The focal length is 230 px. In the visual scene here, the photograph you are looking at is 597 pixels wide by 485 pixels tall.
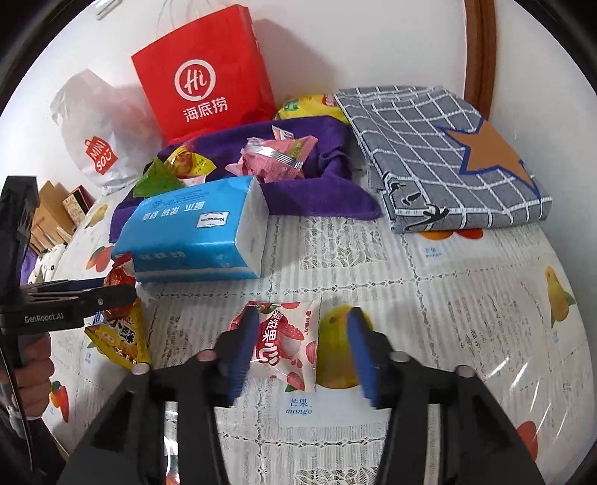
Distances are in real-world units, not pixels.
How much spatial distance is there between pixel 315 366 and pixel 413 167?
21.3cm

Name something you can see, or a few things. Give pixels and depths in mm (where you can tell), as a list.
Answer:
- white plastic bag (97,123)
- folded grey checked cloth (440,157): 243 mm
- red paper bag (205,75): 276 mm
- fruit-print tablecloth (466,299): 154 mm
- pink-and-white lychee packet (287,343): 141 mm

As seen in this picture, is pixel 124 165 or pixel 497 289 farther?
pixel 124 165

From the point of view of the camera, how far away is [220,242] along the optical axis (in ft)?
0.51

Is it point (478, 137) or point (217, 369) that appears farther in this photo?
point (478, 137)

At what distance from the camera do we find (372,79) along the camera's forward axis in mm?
368

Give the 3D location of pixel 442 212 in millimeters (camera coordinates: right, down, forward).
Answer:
(124, -36, 176)

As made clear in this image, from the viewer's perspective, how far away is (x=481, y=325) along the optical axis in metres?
0.14

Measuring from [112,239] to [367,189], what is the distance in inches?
15.22

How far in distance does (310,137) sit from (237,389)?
232 millimetres

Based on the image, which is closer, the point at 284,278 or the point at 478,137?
the point at 284,278

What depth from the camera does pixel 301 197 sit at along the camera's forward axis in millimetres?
225

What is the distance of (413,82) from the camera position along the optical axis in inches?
14.05

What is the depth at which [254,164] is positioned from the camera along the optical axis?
0.23 metres

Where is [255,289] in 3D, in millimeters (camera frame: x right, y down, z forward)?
(-41, 31, 193)

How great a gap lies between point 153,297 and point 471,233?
33.7cm

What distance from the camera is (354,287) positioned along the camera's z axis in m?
0.18

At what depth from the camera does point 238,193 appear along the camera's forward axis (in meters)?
0.18
